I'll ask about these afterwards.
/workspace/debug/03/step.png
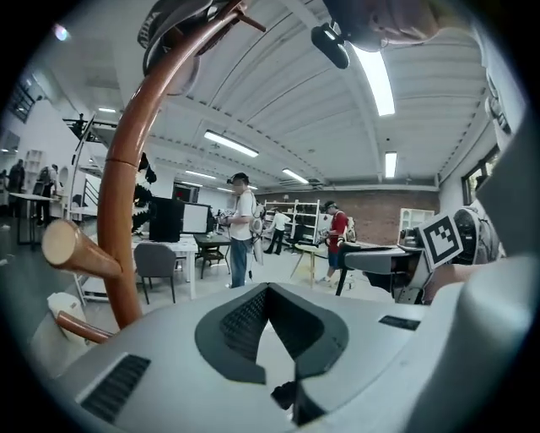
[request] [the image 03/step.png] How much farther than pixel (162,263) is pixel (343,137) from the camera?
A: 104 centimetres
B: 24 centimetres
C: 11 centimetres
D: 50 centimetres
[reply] A: 104 centimetres
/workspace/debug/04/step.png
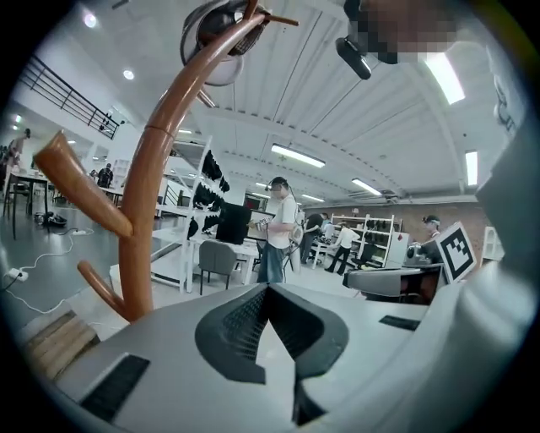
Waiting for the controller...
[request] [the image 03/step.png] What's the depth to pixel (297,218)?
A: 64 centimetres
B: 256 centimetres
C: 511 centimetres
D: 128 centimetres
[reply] C: 511 centimetres
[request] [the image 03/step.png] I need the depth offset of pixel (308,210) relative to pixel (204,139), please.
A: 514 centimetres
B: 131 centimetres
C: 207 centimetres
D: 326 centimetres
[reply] C: 207 centimetres
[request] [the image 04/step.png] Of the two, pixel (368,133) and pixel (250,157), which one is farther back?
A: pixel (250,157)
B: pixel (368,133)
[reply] A: pixel (250,157)
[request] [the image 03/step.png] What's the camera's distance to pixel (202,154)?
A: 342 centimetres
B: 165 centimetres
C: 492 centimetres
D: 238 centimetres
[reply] A: 342 centimetres
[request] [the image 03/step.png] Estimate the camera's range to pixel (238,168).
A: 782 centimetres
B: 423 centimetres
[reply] B: 423 centimetres
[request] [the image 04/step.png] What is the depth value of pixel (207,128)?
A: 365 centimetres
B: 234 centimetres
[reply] B: 234 centimetres
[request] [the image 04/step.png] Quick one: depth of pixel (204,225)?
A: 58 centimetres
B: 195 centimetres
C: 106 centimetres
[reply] B: 195 centimetres
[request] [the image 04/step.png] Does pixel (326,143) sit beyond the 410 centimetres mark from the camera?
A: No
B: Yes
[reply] A: No
